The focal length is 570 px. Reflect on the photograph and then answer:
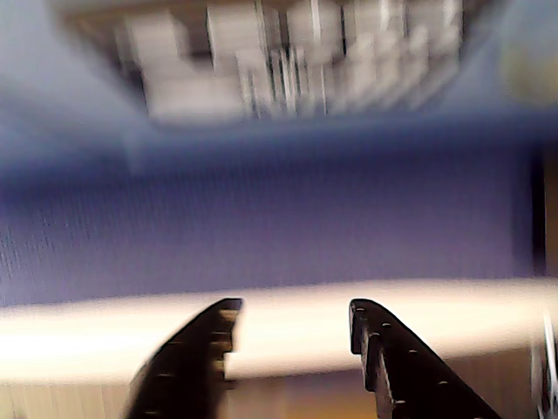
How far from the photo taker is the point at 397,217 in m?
0.45

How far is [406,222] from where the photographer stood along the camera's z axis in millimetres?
449
